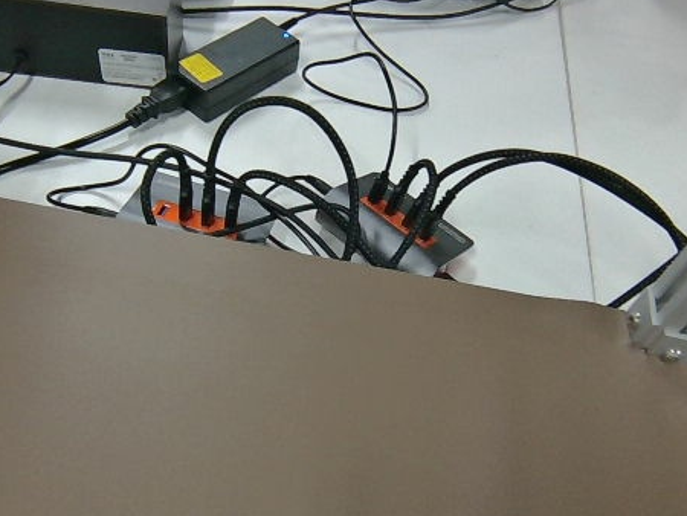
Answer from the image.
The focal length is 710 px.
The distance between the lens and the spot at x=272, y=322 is 363 mm.
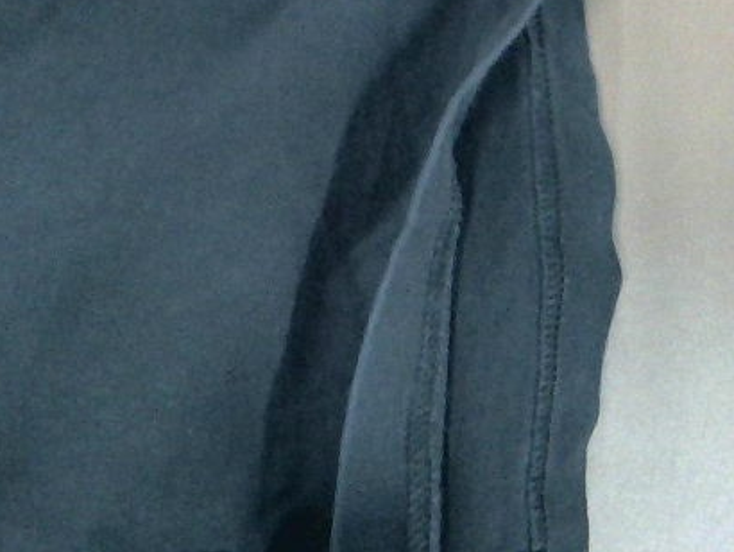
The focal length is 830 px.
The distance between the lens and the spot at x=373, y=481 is 169 mm.
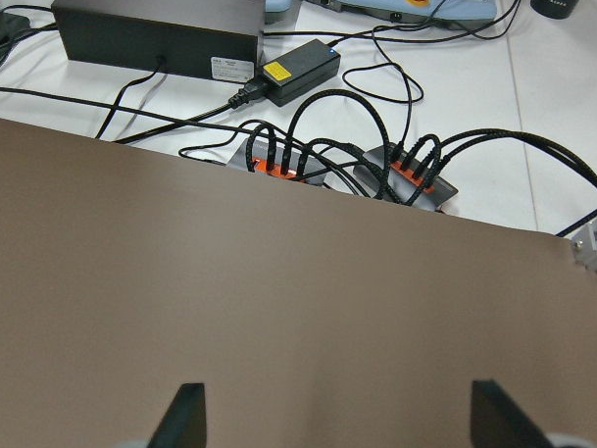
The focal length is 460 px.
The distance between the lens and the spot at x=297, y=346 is 295 mm.
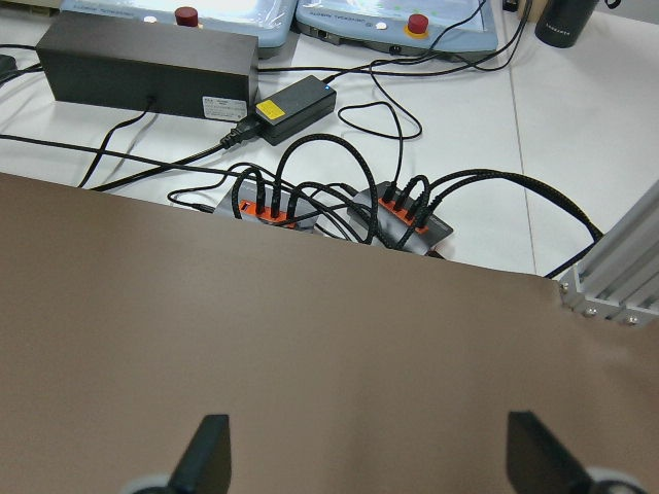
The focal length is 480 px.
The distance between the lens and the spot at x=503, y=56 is 727 mm.
